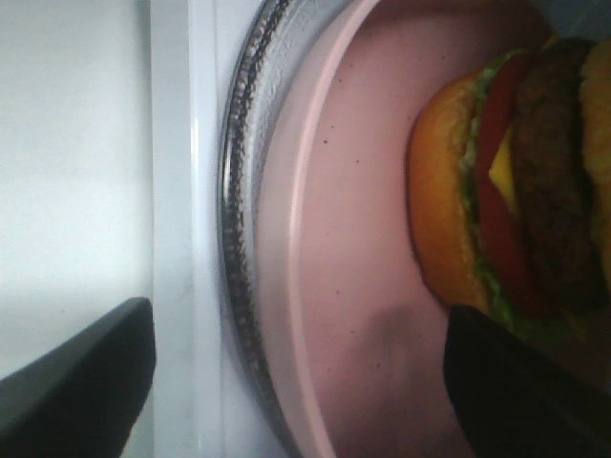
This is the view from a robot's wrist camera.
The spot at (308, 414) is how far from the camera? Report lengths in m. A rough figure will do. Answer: 0.10 m.
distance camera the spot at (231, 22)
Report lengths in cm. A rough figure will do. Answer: 13 cm.
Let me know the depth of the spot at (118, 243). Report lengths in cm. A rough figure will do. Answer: 16 cm.
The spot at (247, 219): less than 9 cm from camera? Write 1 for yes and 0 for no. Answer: 0
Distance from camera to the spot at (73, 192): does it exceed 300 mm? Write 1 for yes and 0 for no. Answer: 0
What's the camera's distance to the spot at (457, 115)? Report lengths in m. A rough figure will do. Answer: 0.16 m.
